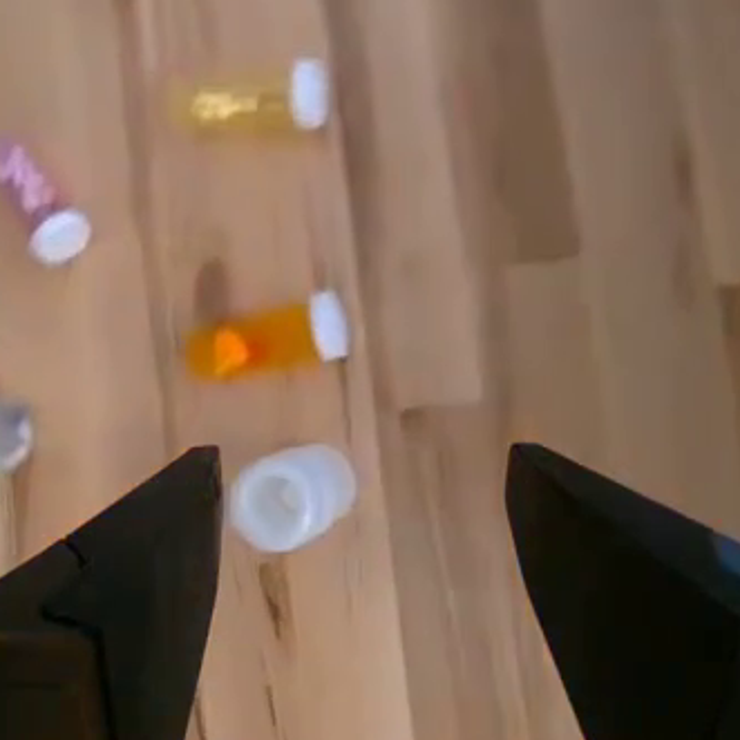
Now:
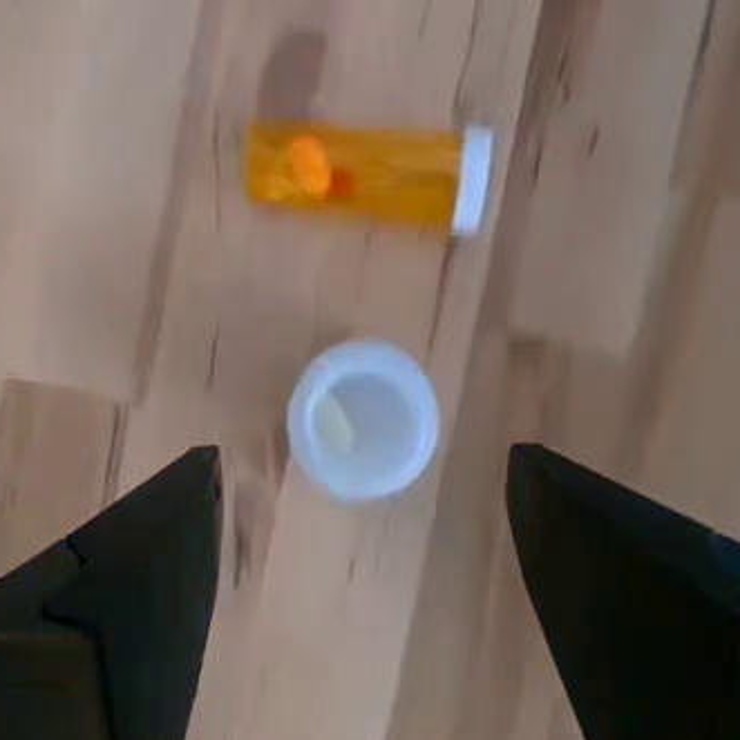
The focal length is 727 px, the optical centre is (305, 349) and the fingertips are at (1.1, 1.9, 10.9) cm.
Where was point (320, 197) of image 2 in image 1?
[245, 364]
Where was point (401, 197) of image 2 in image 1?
[294, 346]
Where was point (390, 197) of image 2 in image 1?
[288, 348]
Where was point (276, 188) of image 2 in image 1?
[219, 367]
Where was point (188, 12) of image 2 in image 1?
[139, 277]
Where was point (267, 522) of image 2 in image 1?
[285, 584]
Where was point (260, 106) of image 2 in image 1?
[196, 317]
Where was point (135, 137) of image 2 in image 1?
[131, 363]
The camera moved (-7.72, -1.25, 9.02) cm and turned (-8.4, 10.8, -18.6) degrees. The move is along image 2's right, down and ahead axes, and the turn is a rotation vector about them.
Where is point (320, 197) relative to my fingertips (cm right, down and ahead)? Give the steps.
In image 1: (245, 364)
Lens distortion: small
Corrected for the turn = (245, 364) rotated by (8.4, -10.8, 18.6) degrees = (120, 213)
Disparity in x = 120 - 320 = -200 px
Pixels from centre = 120 - 305 = -185 px
Depth = (focal length × move right - pixels from centre × move ahead) / disparity = (727 × (-7.72) - (-185) × 9.02) / (-200) = (-5612.44 - (-1668.7)) / (-200) = -3943.74 / (-200) = 19.7 cm
Right of the camera = (x - centre x) × depth / focal length = (320 - 305) × 19.7 / 727 = 0.4 cm
Down from the camera = (y - centre y) × depth / focal length = (197 - 349) × 19.7 / 727 = -4.1 cm
From the fingertips = (right, down, depth) - fingertips = (0.4, -4.1, 19.7) - (1.1, 1.9, 10.9) = (-0.7, -6.0, 8.8) cm
Would the fingertips close on that exact spot? no
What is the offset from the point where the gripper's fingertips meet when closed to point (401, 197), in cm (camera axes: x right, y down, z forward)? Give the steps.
In image 1: (294, 346)
Lens distortion: small
Corrected for the turn = (294, 346) rotated by (8.4, -10.8, 18.6) degrees = (175, 213)
Disparity in x = 175 - 401 = -226 px
Pixels from centre = 175 - 305 = -130 px
Depth = (focal length × move right - pixels from centre × move ahead) / disparity = (727 × (-7.72) - (-130) × 9.02) / (-226) = (-5612.44 - (-1172.6)) / (-226) = -4439.84 / (-226) = 19.6 cm
Right of the camera = (x - centre x) × depth / focal length = (401 - 305) × 19.6 / 727 = 2.6 cm
Down from the camera = (y - centre y) × depth / focal length = (197 - 349) × 19.6 / 727 = -4.1 cm
From the fingertips = (right, down, depth) - fingertips = (2.6, -4.1, 19.6) - (1.1, 1.9, 10.9) = (1.5, -6.0, 8.7) cm
Would the fingertips close on that exact spot? no
